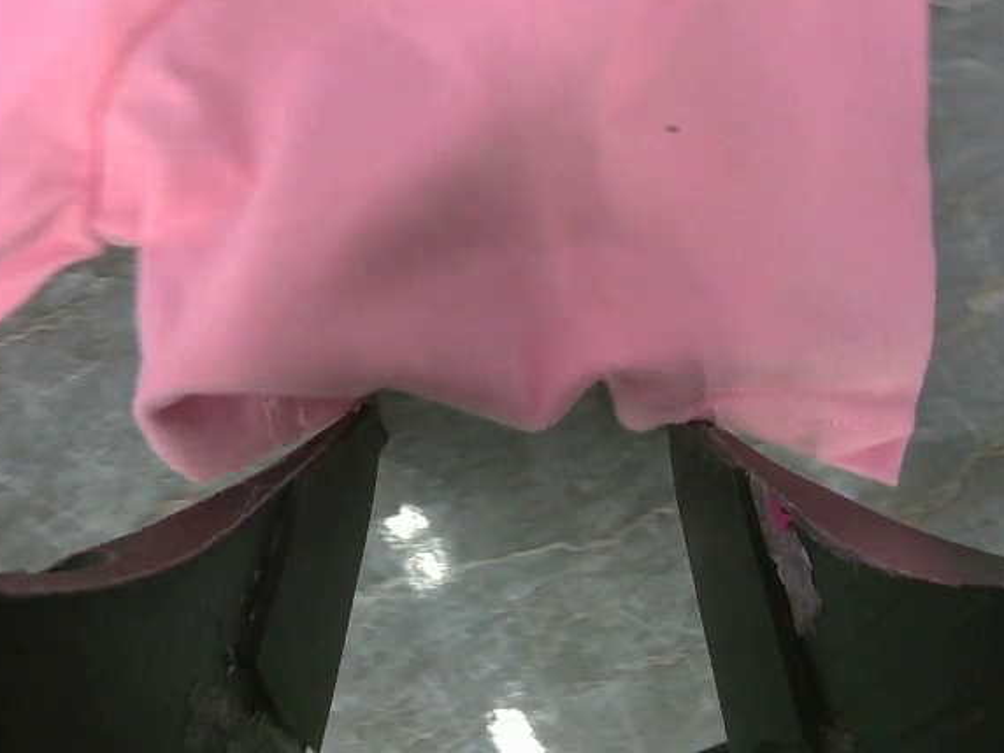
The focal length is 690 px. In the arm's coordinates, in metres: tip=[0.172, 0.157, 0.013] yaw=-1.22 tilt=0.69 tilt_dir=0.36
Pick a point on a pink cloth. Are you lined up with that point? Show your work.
Pink cloth: at (490, 164)
Spot straight below the gripper: (523, 428)
Gap right in the picture ≈ -0.006 m
Gap up in the picture ≈ 0.056 m
Picture right, in the arm's axes = (cos(yaw), sin(yaw)) = (cos(-1.22), sin(-1.22)) = (0.344, -0.939)
Picture up, in the arm's axes = (-sin(yaw), cos(yaw)) = (0.939, 0.344)
Move = gap right × picture right + gap up × picture up = -0.006 × (0.344, -0.939) + 0.056 × (0.939, 0.344) = (0.051, 0.025) m
Target = tip + move = (0.172, 0.157) + (0.051, 0.025) = (0.223, 0.182) m
Length of the move = √(0.051² + 0.025²) = 0.057 m
Lined up (within 0.02 m)? 0.057 ≥ 0.02, so no
